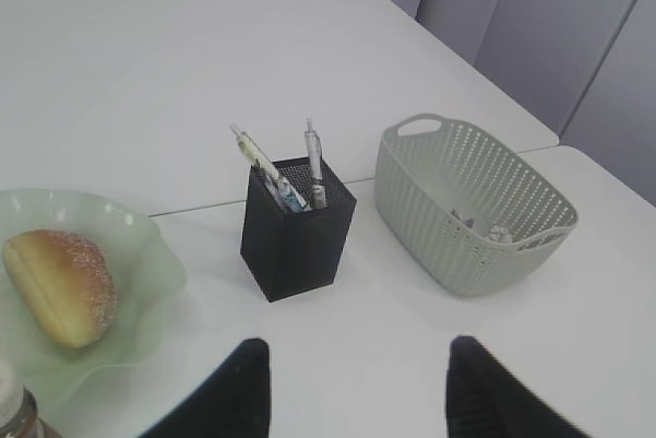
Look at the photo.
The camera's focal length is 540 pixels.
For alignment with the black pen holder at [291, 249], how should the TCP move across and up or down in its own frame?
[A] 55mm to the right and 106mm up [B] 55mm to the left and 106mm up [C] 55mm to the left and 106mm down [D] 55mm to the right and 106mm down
C

